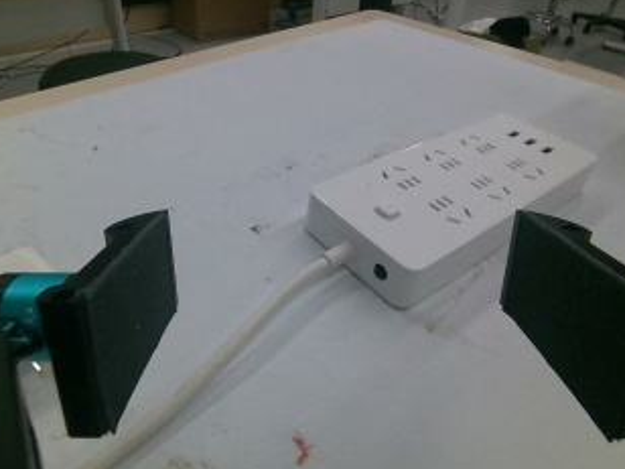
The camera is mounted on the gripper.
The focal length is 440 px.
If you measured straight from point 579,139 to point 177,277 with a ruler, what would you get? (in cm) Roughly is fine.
39
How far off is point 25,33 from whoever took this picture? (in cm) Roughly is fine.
151
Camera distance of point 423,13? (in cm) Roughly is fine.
276
